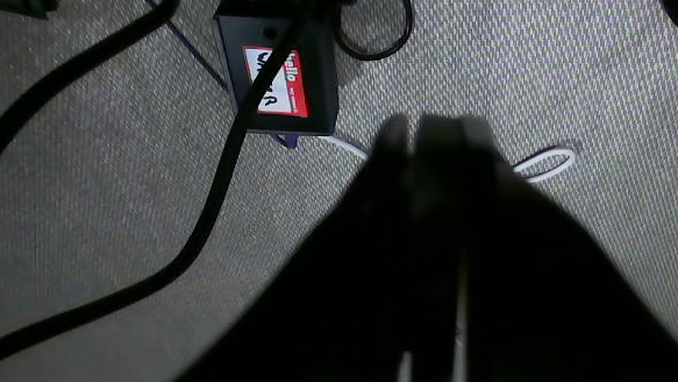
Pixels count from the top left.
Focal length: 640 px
How far is the spot at pixel (614,134) from where the picture was taken, in millimeters?
Answer: Roughly 722 mm
The spot at pixel (195,282) is how far from the spot at pixel (58,136), in millimeters?
Answer: Roughly 308 mm
Please report the distance between the lens and the spot at pixel (195,282). Give it in millimeters.
Answer: Roughly 1025 mm
How far off is the spot at pixel (58,136) from whoever took this picture, in millimeters?
Answer: Roughly 823 mm
distance camera the spot at pixel (28,257)
Give it in millimeters.
Answer: Roughly 1014 mm
How much is the distance from the spot at pixel (28,257) to the spot at pixel (377,106), in millimeters?
Answer: Roughly 598 mm
Out of the spot at pixel (377,106) and the spot at pixel (306,44), which one is the farther away?
Answer: The spot at pixel (377,106)
